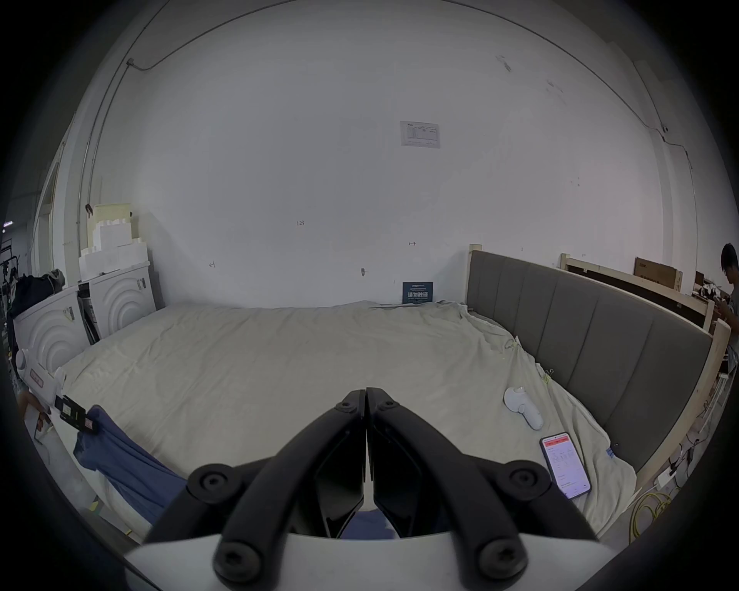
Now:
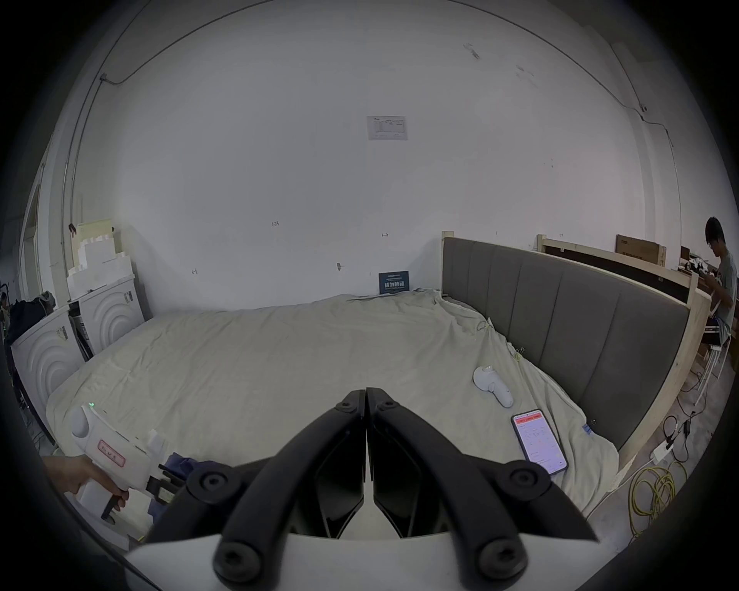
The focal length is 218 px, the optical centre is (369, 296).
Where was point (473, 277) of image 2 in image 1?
[503, 293]
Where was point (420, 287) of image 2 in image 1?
[443, 299]
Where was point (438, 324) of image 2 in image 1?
[466, 339]
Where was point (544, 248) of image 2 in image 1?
[568, 268]
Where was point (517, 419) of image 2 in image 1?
[546, 442]
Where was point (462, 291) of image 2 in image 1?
[488, 306]
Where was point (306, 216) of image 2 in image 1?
[333, 218]
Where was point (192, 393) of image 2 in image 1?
[202, 394]
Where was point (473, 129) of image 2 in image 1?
[504, 142]
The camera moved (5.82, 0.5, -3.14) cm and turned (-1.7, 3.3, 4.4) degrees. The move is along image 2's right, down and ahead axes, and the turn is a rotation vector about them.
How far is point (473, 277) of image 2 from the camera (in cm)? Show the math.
Match in image 1: (503, 293)
Lens distortion: too large to triangulate
Depth ≈ 81.9 cm
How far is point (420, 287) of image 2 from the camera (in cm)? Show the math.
Match in image 1: (443, 299)
Lens distortion: small
Corrected for the turn = (443, 299) rotated by (1.7, -3.3, -4.4) degrees = (429, 287)
Shift in x = 429 - 420 = 9 px, too small to triangulate
Depth ≈ 130.4 cm
